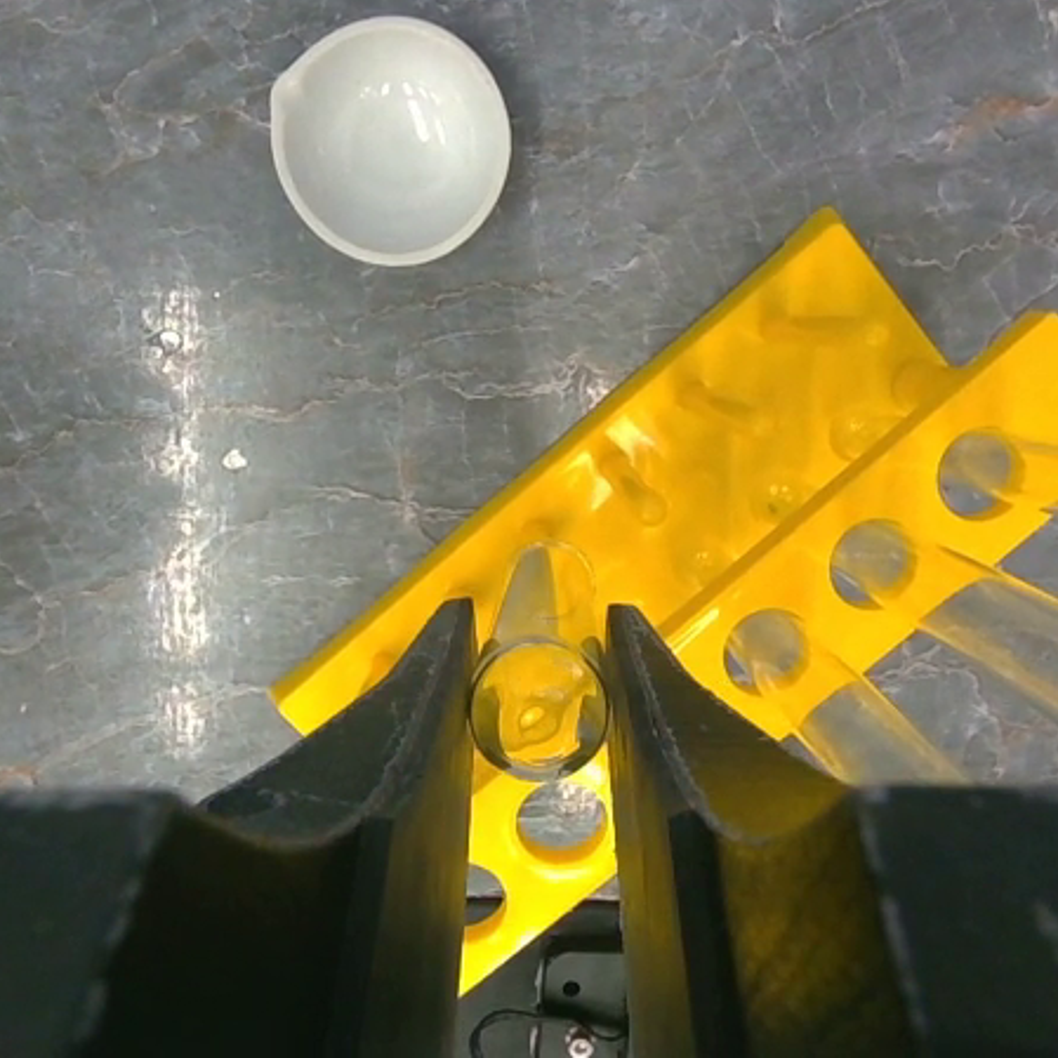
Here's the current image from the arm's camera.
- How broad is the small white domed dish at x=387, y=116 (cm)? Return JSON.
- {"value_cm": 6.5}
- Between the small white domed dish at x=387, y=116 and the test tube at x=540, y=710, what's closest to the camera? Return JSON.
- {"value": "test tube"}
